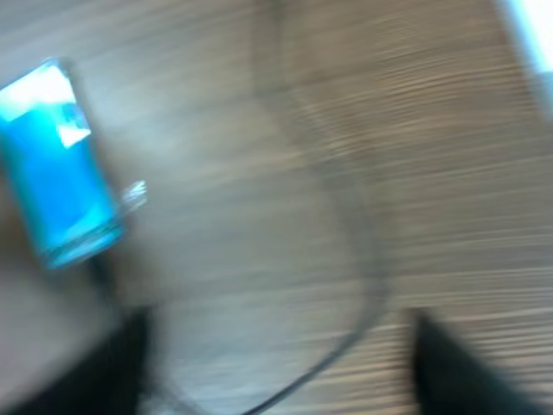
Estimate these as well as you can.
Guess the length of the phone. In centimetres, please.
14.3 centimetres

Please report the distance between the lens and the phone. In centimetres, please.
33.9 centimetres

